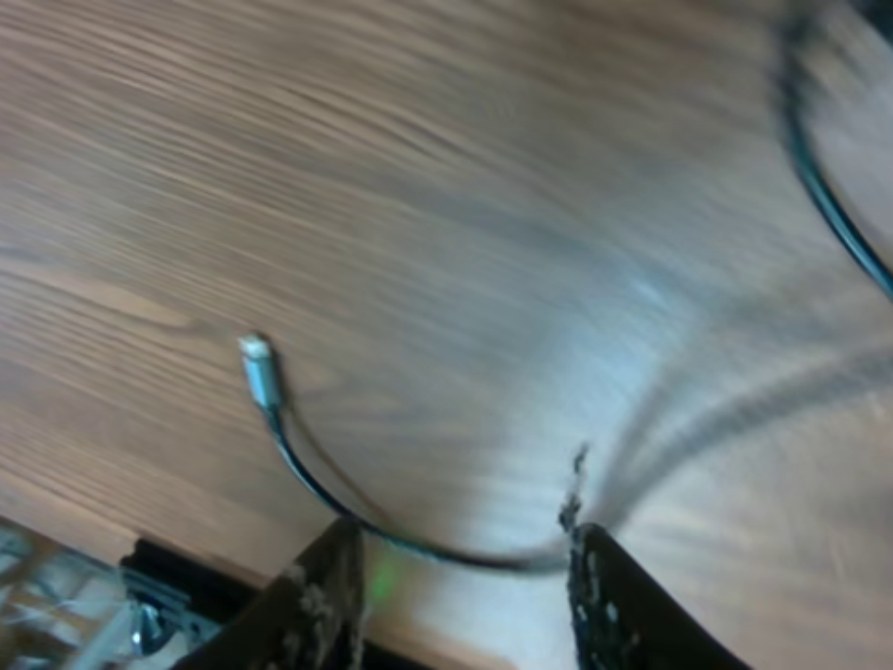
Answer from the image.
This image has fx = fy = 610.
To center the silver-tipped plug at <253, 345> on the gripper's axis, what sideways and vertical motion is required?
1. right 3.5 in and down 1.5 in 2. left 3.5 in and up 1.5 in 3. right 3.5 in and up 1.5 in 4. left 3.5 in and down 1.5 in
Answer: 4
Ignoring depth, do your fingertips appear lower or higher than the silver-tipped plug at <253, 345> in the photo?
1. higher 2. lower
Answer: 2
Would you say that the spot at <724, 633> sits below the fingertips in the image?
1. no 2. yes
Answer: 2
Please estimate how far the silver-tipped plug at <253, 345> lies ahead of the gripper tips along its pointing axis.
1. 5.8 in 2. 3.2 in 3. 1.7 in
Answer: 1
